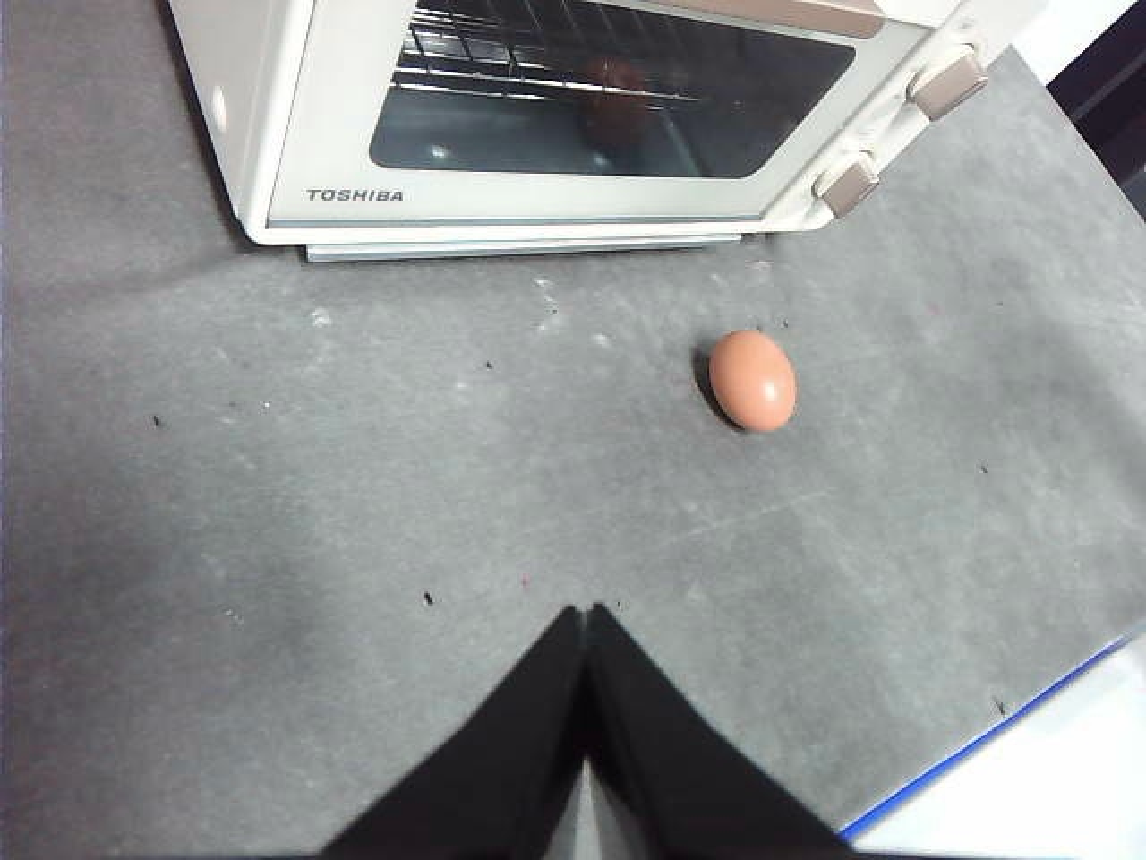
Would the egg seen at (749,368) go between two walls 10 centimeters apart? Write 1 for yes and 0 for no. 1
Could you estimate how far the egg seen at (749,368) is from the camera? 43.9 centimeters
